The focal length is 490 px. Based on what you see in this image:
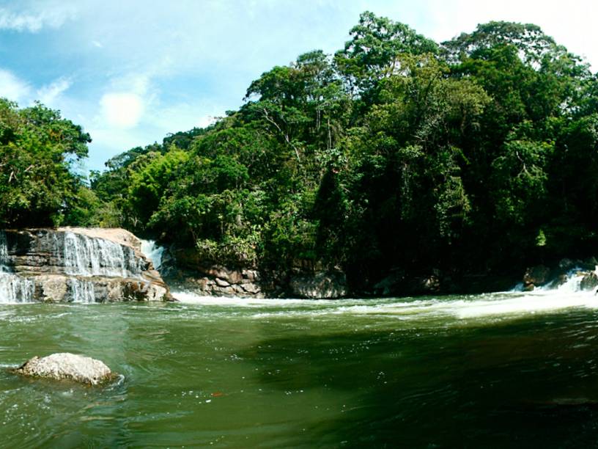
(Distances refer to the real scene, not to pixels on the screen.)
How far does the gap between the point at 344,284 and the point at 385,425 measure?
1924 centimetres

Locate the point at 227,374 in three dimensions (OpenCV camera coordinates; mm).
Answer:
(-923, 1938, 6346)

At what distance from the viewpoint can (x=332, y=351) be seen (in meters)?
7.64

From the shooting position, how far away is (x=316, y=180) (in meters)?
27.3

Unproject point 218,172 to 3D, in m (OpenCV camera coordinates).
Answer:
(-4.19, -2.68, 25.41)

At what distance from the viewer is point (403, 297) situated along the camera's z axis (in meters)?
20.6

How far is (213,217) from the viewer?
23940mm

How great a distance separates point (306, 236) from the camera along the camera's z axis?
75.9 feet

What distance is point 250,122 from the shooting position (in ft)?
109

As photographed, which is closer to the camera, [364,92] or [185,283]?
[185,283]

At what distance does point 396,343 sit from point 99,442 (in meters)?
5.11

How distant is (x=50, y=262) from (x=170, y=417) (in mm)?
17406

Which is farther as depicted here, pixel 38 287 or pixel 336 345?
pixel 38 287

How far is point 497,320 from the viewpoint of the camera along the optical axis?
1020 cm

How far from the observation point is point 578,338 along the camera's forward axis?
738 centimetres

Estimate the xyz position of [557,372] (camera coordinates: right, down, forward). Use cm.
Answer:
(291, 166, 544)

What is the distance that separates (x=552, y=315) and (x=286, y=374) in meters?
7.00

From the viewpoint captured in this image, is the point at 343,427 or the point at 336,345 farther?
the point at 336,345

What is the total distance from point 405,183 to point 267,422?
1864 cm

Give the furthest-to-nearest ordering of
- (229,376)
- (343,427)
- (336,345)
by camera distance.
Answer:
(336,345)
(229,376)
(343,427)

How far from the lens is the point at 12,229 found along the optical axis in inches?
826

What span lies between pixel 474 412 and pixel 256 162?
2555 cm

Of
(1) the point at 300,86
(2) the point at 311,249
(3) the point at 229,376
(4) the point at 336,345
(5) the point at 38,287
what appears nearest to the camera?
(3) the point at 229,376
